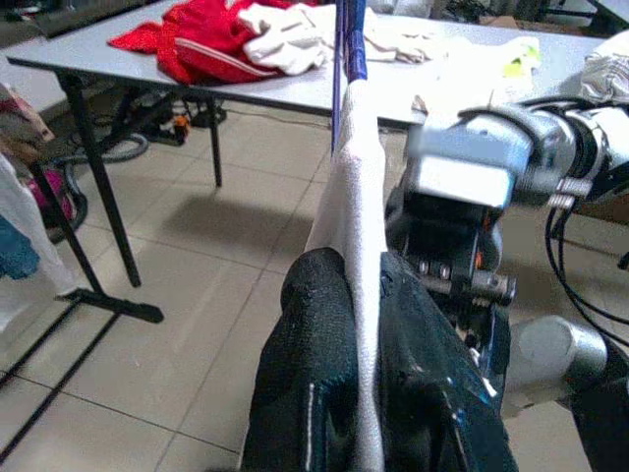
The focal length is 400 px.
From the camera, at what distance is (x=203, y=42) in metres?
0.683

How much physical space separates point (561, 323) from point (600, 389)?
6.2 centimetres

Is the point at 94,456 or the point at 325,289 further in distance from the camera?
the point at 94,456

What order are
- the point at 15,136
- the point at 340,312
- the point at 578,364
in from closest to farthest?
the point at 340,312 < the point at 578,364 < the point at 15,136

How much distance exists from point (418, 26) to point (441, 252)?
1.063 m

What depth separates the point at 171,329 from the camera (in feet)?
3.617

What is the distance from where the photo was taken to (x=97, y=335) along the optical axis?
1.053 m

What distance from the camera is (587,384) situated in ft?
1.206

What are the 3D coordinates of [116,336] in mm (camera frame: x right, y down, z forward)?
(-543, 252, 1070)

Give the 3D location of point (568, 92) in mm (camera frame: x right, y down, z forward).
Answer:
(479, -288, 755)

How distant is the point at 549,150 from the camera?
0.814 feet

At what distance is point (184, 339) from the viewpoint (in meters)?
1.085

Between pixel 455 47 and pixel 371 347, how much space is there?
0.948 m

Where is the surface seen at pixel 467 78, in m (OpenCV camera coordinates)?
(0.279, -0.308, 0.740)

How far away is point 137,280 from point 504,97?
105.5 cm

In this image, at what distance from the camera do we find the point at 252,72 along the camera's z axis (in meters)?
0.725

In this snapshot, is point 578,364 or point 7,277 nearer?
point 578,364

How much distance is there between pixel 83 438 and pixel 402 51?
1.103m

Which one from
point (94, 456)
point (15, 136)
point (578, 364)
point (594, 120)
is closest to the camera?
point (594, 120)

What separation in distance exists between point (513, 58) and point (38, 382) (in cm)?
130.0

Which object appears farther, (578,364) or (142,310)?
(142,310)

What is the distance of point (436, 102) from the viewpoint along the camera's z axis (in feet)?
2.266

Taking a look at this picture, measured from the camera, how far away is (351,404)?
0.060 m
